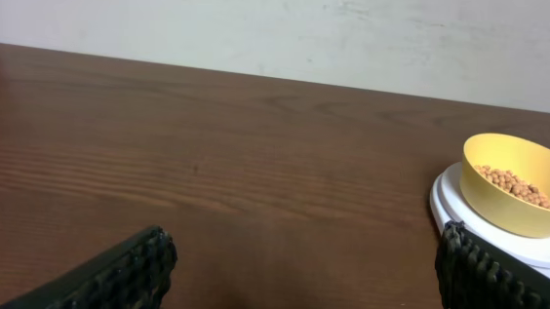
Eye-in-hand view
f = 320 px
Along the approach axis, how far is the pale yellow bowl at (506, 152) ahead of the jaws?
23.7 centimeters
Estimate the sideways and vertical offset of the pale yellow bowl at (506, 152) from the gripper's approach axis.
right: 22.1 centimeters, then down: 10.0 centimeters
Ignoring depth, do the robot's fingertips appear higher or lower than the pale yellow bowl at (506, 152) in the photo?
lower
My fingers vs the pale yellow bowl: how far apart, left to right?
right: 22.1 centimeters
